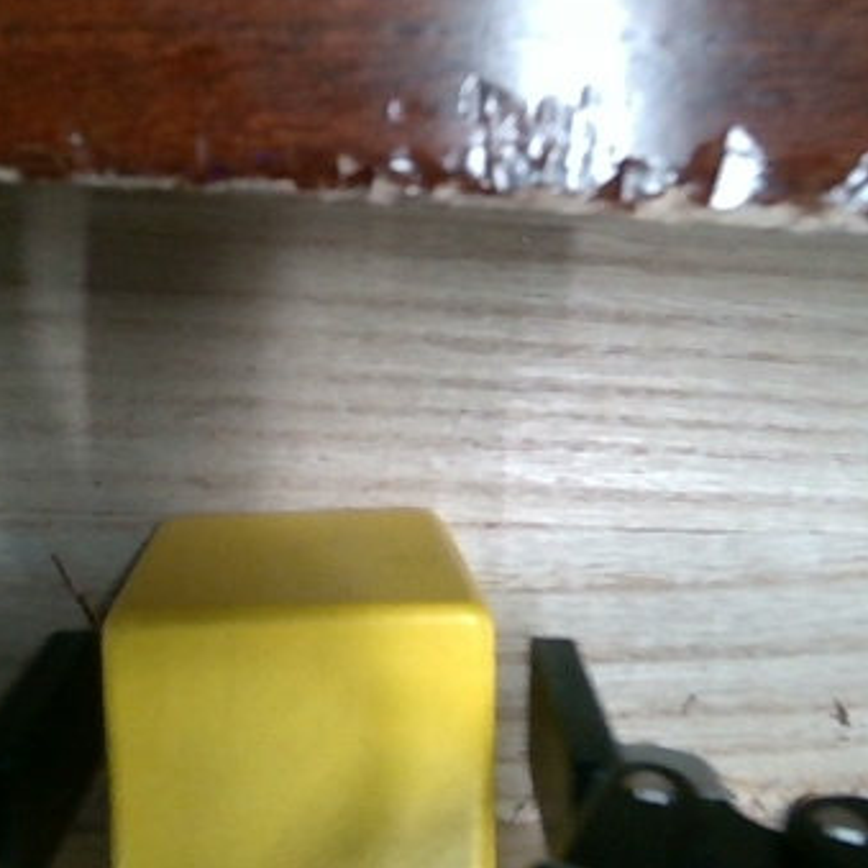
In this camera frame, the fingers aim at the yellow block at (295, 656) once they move up.
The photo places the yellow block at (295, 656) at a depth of 0.12m.
